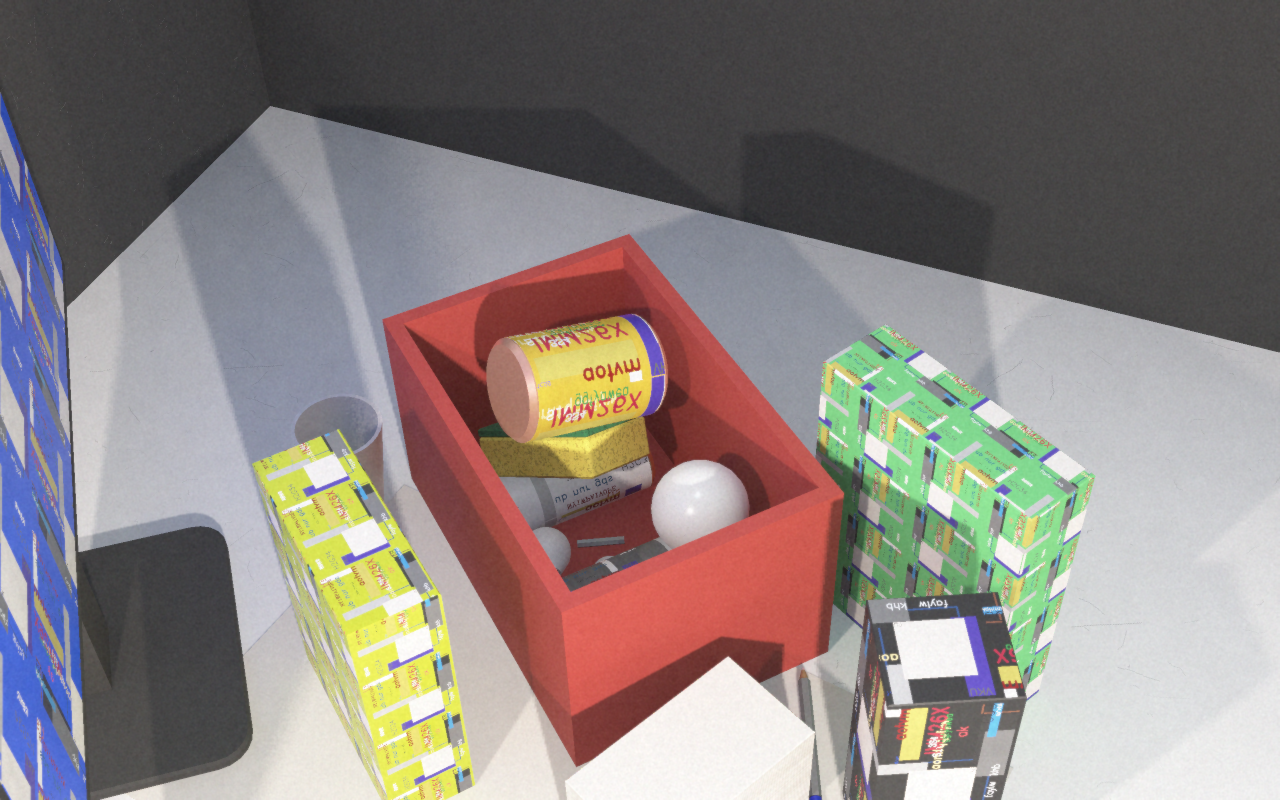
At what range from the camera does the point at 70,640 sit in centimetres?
96.0

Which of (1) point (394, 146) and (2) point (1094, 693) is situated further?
(1) point (394, 146)

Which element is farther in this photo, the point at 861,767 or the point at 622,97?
the point at 622,97

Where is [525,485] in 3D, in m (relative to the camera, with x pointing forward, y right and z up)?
(1.186, -0.085, -0.064)

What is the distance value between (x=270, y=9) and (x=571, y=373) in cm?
66.8

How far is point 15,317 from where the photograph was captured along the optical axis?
101.1cm

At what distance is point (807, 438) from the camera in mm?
1289

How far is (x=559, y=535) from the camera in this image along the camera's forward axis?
117.4 cm

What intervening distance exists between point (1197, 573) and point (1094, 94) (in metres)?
0.38

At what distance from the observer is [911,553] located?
1.05m

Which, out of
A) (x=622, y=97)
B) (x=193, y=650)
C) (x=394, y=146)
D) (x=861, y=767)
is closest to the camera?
(x=861, y=767)

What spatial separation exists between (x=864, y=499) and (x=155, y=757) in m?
0.51

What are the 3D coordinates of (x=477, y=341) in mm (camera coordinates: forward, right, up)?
(1190, -121, 44)

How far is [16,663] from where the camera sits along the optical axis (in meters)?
0.81

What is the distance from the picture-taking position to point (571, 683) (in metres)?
1.01

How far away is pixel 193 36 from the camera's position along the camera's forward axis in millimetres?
1491

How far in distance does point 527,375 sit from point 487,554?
12.9 centimetres
